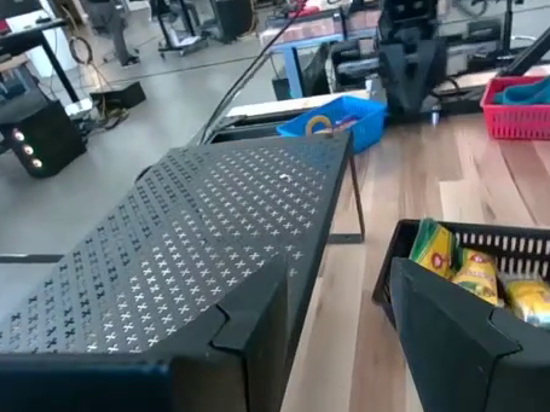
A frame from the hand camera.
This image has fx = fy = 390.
Need depth of the spot at column 386, row 151 from the camera. Round it. Don't use digits. Answer: sixty-two centimetres
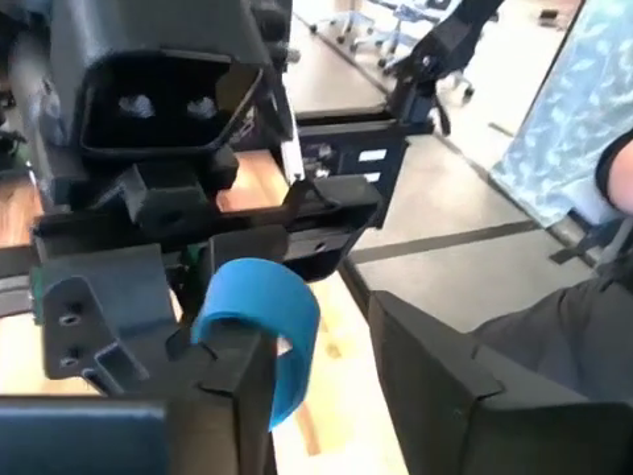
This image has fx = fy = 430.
Need depth of the spot at column 332, row 149 from the camera. Round it. Don't use digits. Answer: sixty-seven centimetres
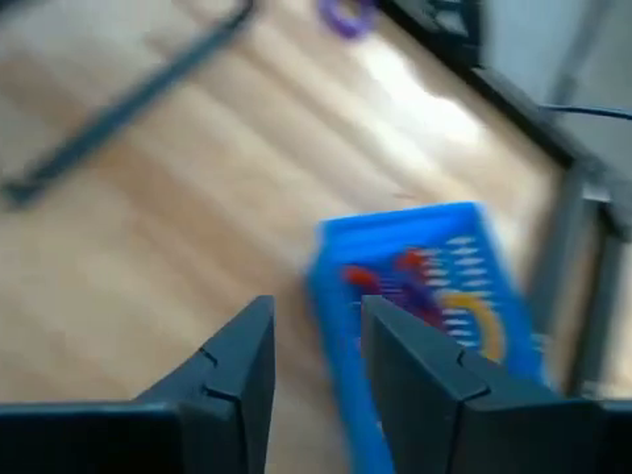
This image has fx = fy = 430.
Need depth of the spot at column 327, row 423 from the camera. Round it. Don't use digits. Answer: twenty-five centimetres
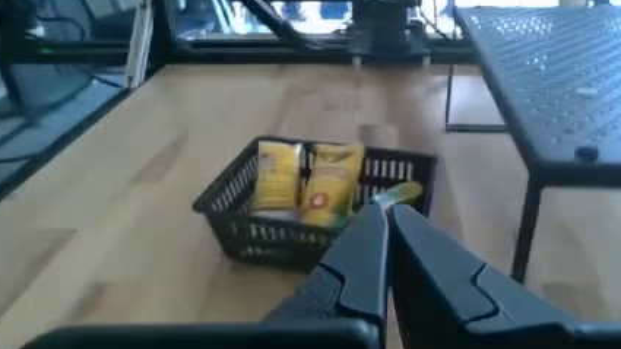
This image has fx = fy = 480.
Need depth of the spot at column 110, row 82 from the camera. Round it. Don't use digits. Answer: seventy centimetres
